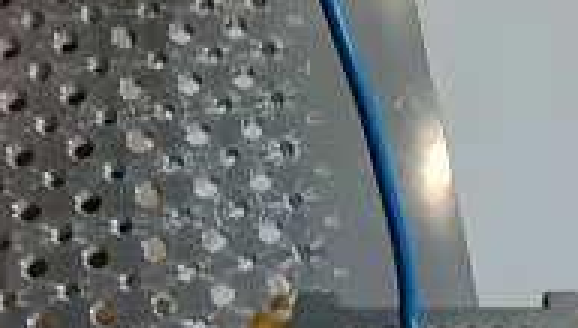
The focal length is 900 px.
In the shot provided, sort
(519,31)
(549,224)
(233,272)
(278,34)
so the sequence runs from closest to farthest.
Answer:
(233,272), (278,34), (549,224), (519,31)

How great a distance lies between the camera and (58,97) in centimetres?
34.0

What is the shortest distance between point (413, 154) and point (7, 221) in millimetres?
145

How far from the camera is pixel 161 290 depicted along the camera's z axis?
324 millimetres

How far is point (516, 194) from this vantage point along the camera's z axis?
3.531 ft

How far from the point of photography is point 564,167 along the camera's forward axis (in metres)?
1.087

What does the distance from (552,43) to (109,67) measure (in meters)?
0.896

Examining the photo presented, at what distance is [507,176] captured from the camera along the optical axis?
3.554 ft

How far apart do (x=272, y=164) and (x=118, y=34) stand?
0.240 feet

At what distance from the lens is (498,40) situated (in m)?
1.139

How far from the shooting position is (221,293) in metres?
0.327

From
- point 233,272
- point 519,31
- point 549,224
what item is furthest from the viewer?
point 519,31

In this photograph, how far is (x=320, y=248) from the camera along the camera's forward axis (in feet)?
1.088

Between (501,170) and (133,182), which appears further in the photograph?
(501,170)

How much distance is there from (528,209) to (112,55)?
812mm

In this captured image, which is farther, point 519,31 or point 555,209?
point 519,31

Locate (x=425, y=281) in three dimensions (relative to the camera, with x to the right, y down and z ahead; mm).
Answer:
(50, 43, 331)

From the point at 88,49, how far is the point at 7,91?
3.1 centimetres

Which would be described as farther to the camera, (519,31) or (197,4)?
(519,31)

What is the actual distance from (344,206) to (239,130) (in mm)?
48

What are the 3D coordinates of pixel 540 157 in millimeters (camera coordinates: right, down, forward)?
(308, -9, 1090)

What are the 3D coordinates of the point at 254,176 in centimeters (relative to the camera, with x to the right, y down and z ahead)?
(-1.3, 0.5, 34.0)

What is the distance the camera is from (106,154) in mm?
335
